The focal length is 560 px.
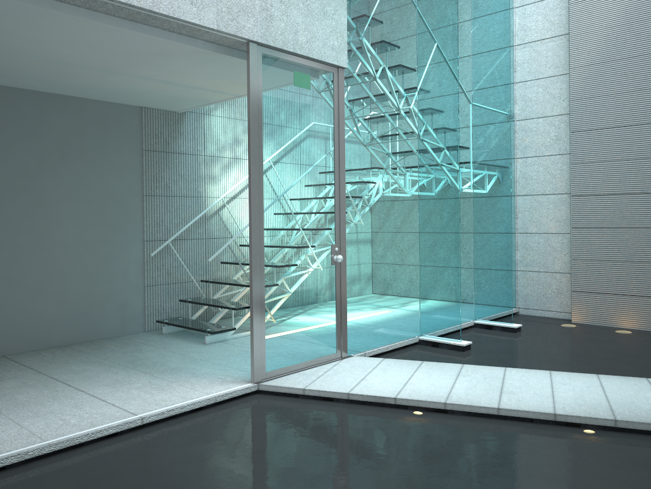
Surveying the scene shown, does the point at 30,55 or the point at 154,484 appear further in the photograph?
the point at 30,55

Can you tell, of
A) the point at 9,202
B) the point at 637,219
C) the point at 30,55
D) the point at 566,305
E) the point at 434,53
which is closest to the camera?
the point at 30,55

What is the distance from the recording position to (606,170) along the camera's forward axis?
5299 mm

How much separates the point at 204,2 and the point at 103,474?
94.0 inches

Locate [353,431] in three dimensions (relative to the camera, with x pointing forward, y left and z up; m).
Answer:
(2.76, -0.14, -1.01)

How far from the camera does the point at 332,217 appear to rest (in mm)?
3909

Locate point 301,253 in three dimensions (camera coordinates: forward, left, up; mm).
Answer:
(3680, 160, -184)

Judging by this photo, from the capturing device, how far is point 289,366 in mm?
3597

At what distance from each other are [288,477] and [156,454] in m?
0.65

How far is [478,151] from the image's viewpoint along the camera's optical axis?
5.34 meters

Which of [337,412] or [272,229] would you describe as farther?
[272,229]

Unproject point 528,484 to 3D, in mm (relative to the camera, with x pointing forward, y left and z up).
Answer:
(2189, -789, -1006)

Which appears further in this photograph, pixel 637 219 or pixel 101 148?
pixel 637 219

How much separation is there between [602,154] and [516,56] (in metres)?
1.47

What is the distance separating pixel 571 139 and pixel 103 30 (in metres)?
4.37

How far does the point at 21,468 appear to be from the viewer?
238 cm

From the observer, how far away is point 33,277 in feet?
14.2

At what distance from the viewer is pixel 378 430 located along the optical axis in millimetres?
2762

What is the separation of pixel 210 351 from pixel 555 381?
241cm

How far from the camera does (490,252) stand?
5.27 m

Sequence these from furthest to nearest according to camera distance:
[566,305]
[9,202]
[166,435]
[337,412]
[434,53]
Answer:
[566,305] → [434,53] → [9,202] → [337,412] → [166,435]

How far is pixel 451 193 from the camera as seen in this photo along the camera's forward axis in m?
4.49

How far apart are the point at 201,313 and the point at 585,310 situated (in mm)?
3706
